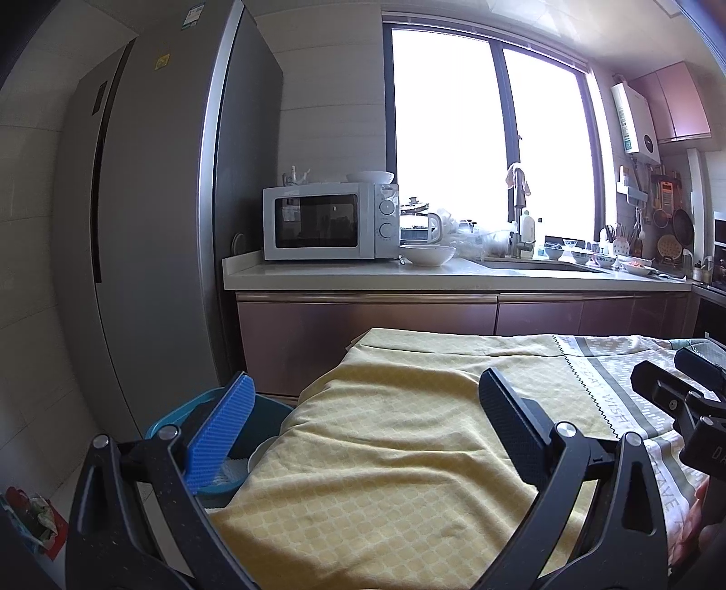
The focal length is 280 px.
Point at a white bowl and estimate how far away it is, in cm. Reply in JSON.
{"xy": [427, 254], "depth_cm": 82.0}
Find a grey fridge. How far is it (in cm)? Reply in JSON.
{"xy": [150, 227], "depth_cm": 56.9}
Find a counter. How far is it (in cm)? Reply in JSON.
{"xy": [409, 275], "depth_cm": 68.7}
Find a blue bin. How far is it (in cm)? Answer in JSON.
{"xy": [268, 415], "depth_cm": 37.8}
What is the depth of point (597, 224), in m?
1.29
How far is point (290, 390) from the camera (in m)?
0.76
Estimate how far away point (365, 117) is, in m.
1.10
